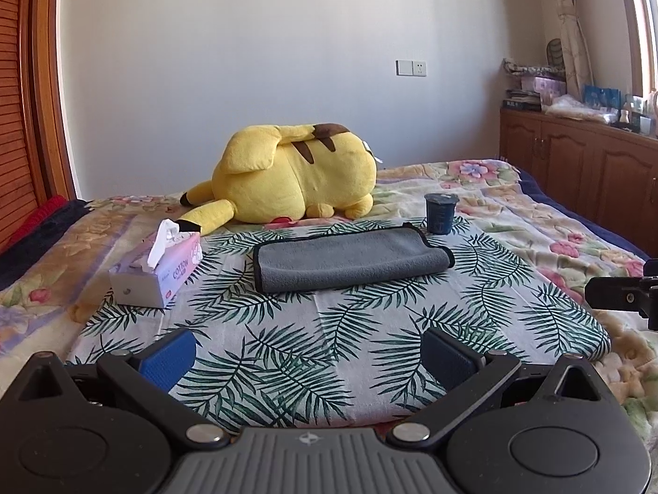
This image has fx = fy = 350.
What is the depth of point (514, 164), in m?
1.705
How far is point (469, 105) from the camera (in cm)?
171.7
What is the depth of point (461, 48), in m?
1.579
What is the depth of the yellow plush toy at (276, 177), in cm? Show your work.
Physical span ≈ 21.2 cm
Endpoints: (271, 125), (280, 217)
Apparent span = √((280 − 271)² + (217 − 125)²) = 92 px
Depth = focal length × physical span / apparent span = 350 × 21.2 / 92 = 80.7 cm
